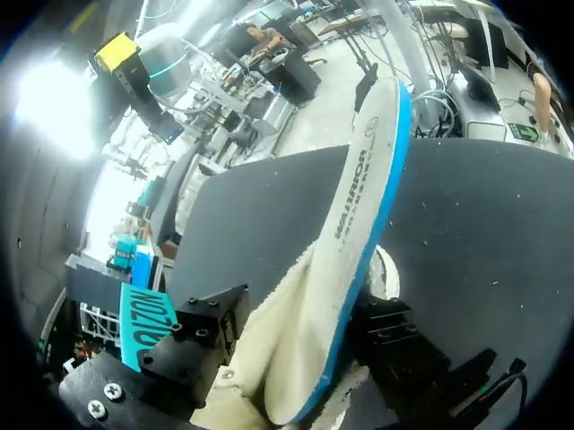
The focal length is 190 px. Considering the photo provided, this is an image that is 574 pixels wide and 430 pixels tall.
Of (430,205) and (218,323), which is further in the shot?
(430,205)

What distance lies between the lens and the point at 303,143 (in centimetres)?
151.8

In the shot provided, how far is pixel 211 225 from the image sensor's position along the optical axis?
1.258 ft

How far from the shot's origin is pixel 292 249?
8.39 inches

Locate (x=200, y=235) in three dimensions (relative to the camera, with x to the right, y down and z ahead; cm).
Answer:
(-21.6, 3.3, 40.7)

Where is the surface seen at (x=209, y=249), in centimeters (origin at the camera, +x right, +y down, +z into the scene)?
(-16.6, 5.7, 35.1)

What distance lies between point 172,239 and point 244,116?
1.618 metres

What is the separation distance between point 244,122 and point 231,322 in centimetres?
226.3

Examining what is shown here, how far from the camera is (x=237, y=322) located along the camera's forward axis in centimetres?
8.2

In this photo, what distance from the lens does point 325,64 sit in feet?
6.489

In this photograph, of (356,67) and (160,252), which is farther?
(356,67)

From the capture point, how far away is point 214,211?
15.55 inches

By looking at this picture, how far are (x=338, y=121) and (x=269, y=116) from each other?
664 mm

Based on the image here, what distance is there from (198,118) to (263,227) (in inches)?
140.40

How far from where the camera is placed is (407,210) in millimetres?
144

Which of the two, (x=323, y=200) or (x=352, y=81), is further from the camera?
(x=352, y=81)

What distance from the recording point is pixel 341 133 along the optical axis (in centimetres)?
127.9

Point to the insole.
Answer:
(363, 193)
